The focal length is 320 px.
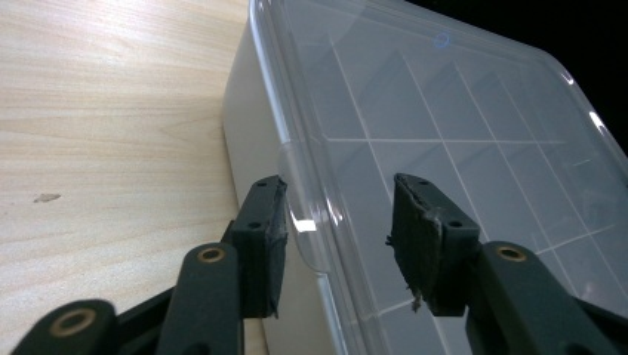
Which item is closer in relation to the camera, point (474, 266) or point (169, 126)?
point (474, 266)

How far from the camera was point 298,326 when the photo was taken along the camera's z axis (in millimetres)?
102

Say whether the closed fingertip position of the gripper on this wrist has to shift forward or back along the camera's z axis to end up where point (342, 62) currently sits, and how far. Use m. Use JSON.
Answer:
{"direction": "forward", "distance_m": 0.067}

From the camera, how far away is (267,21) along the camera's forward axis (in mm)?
133

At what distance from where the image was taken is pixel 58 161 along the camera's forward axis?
0.15 meters

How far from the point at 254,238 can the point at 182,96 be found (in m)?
0.15

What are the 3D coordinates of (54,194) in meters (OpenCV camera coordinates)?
(-0.116, 0.007, 0.143)

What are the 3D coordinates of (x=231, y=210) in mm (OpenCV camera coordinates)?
(-46, 18, 179)

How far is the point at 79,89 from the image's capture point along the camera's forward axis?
167mm

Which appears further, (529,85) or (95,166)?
(529,85)

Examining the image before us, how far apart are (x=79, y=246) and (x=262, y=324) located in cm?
9.0

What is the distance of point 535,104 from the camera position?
26.1 centimetres

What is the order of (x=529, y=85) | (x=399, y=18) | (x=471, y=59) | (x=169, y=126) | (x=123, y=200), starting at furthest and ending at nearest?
(x=529, y=85)
(x=471, y=59)
(x=399, y=18)
(x=169, y=126)
(x=123, y=200)

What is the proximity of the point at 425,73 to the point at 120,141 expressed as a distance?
0.19 meters

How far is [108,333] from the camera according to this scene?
5.3 cm

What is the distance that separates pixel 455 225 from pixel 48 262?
0.15 m

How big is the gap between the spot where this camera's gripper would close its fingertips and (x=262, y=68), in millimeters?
55

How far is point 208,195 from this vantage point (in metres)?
0.18

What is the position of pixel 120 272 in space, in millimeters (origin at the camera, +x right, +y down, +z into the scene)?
(-86, 42, 142)

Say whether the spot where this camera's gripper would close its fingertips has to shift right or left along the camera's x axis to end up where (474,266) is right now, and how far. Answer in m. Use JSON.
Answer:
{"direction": "right", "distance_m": 0.026}

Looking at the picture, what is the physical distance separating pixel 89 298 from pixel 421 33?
23.5cm

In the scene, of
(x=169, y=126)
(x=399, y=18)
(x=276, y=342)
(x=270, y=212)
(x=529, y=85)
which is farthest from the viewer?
(x=529, y=85)

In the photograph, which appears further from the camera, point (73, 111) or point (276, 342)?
point (73, 111)

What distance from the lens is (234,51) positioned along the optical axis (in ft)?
0.76

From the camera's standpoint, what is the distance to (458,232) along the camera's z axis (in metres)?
0.07

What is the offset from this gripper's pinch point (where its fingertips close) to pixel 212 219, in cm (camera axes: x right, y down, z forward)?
(-6.4, 1.5, 5.8)

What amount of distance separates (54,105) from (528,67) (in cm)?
33.6
